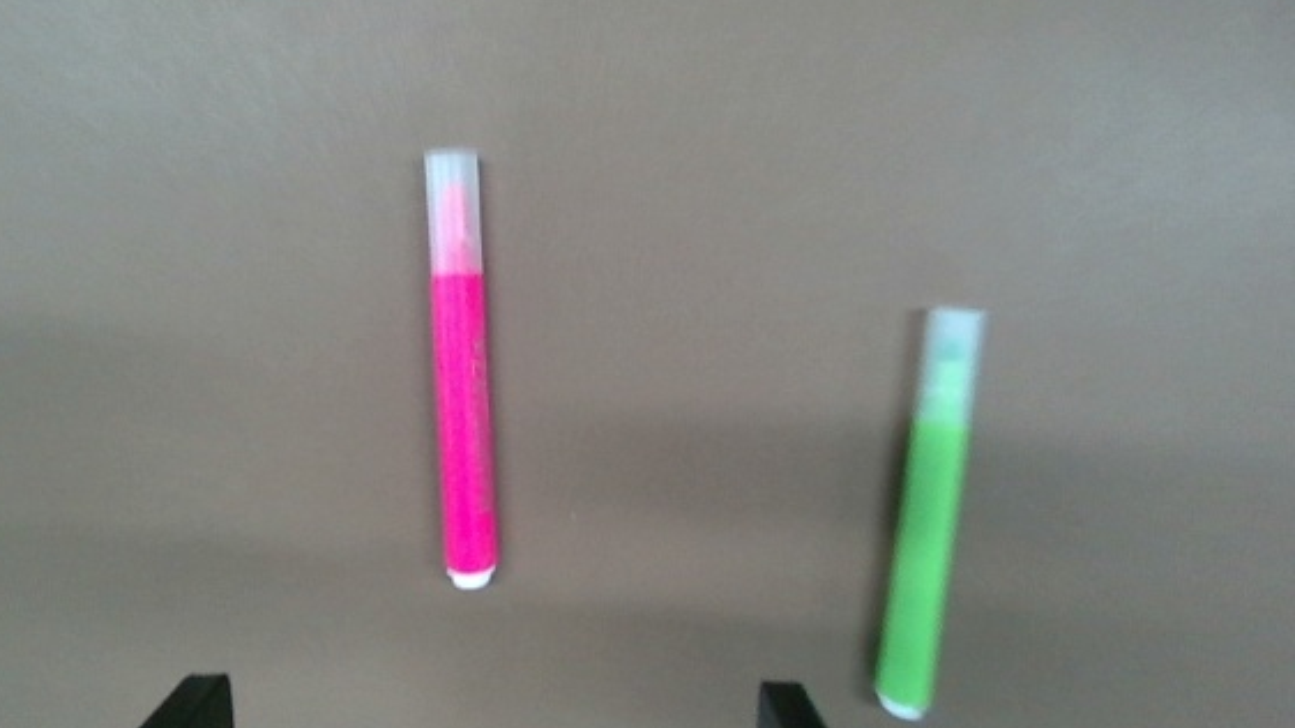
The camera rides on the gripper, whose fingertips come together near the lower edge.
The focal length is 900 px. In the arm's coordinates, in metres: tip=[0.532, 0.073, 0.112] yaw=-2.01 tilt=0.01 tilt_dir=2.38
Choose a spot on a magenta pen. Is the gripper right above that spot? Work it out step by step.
Magenta pen: pixel (452, 169)
Where the gripper would land: (526, 521)
Error right in the image: about -0.019 m
Error up in the image: about 0.108 m
Image right, in the arm's axes = (cos(yaw), sin(yaw)) = (cos(-2.01), sin(-2.01)) = (-0.425, -0.905)
Image up, in the arm's axes = (-sin(yaw), cos(yaw)) = (0.905, -0.425)
Move = error right * image right + error up * image up = -0.019 * (-0.425, -0.905) + 0.108 * (0.905, -0.425) = (0.106, -0.029) m
New position = tip + move = (0.532, 0.073) + (0.106, -0.029) = (0.638, 0.044) m
Length of the move = sqrt(0.106^2 + (-0.029)^2) = 0.110 m
Lined up (within 0.02 m)? 0.110 >= 0.02, so no
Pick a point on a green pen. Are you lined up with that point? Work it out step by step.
Green pen: pixel (955, 330)
Where the gripper would land: (526, 521)
Error right in the image: about 0.131 m
Error up in the image: about 0.059 m
Image right, in the arm's axes = (cos(yaw), sin(yaw)) = (cos(-2.01), sin(-2.01)) = (-0.425, -0.905)
Image up, in the arm's axes = (-sin(yaw), cos(yaw)) = (0.905, -0.425)
Move = error right * image right + error up * image up = 0.131 * (-0.425, -0.905) + 0.059 * (0.905, -0.425) = (-0.002, -0.144) m
New position = tip + move = (0.532, 0.073) + (-0.002, -0.144) = (0.530, -0.071) m
Length of the move = sqrt((-0.002)^2 + (-0.144)^2) = 0.144 m
Lined up (within 0.02 m)? 0.144 >= 0.02, so no
